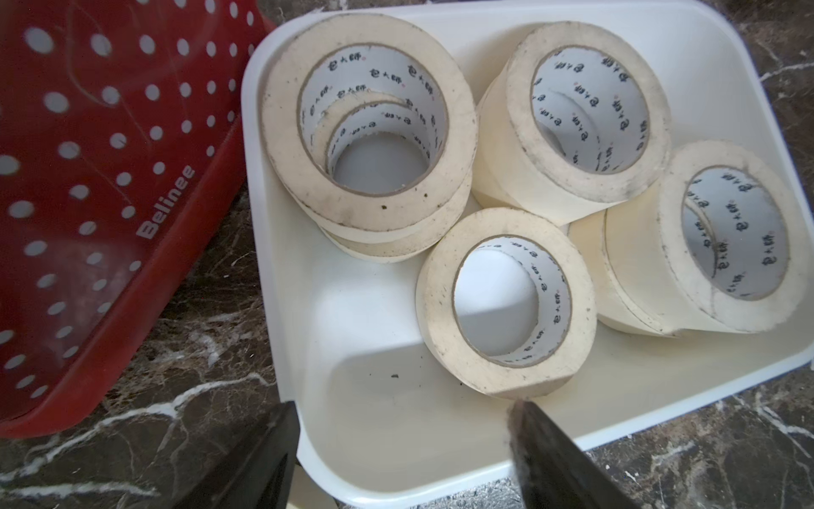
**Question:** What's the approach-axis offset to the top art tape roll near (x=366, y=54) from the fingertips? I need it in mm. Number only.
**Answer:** 131

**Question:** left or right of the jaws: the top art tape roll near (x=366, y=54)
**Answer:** left

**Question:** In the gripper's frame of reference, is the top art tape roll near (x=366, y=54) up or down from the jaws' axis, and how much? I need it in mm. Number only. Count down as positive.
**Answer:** -110

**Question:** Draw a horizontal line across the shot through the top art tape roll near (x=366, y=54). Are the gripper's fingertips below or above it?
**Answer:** below

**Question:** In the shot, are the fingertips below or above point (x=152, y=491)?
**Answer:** above

